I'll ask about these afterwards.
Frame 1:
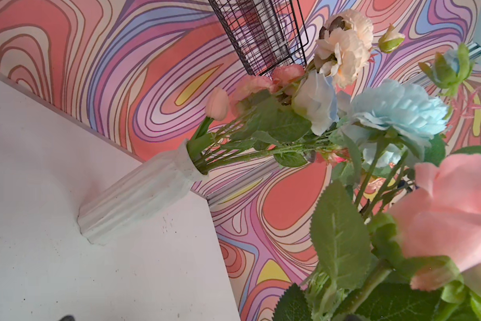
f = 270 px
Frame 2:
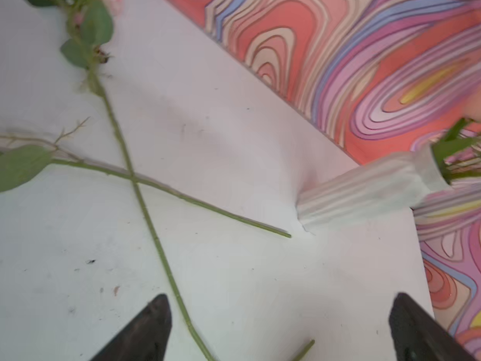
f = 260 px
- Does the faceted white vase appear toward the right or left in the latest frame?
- right
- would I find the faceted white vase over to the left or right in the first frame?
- left
